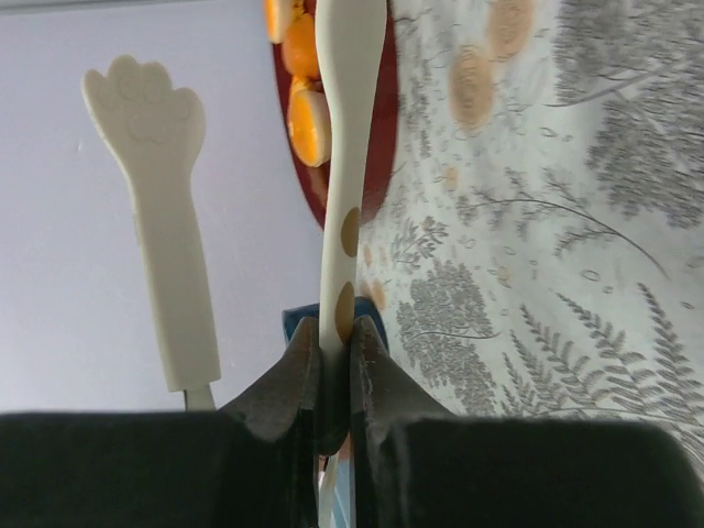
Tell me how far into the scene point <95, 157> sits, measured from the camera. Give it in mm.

Looks like 581 mm.

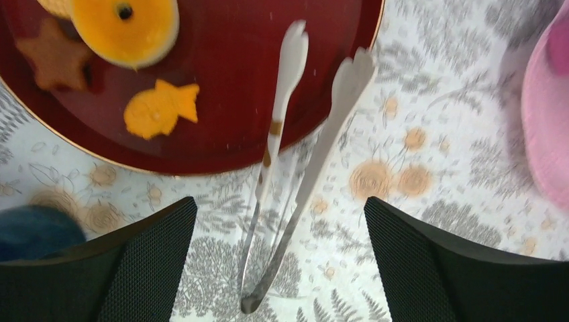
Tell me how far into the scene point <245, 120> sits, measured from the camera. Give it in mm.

Looks like 243 mm.

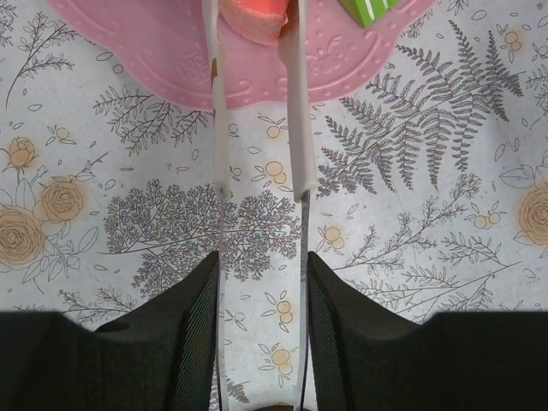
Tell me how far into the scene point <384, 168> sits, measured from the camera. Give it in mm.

Looks like 251 mm.

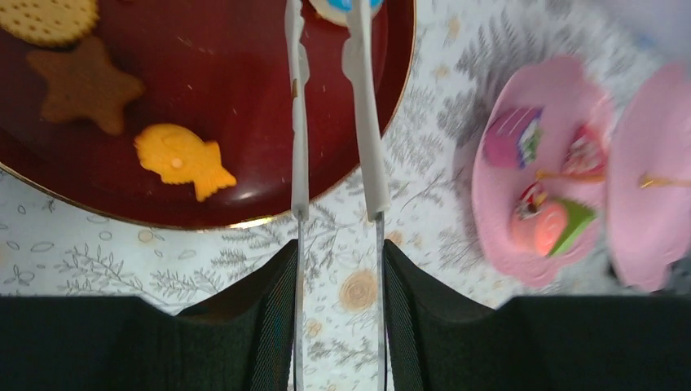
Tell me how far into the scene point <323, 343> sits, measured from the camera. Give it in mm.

Looks like 308 mm.

